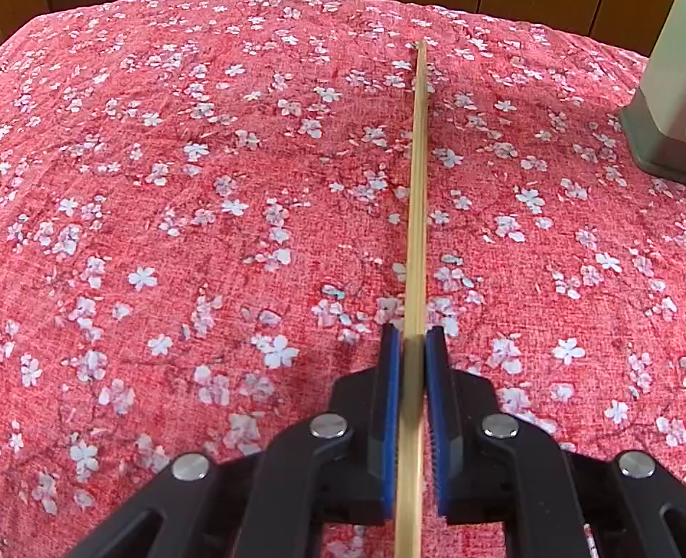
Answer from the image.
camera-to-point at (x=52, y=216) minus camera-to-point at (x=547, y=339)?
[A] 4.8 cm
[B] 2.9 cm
[B]
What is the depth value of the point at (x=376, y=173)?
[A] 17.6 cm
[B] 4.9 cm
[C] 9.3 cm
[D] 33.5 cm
[A]
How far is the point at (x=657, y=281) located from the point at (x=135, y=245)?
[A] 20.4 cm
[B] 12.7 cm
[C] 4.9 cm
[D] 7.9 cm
[A]
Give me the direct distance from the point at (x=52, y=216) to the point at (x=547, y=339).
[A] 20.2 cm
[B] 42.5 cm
[A]
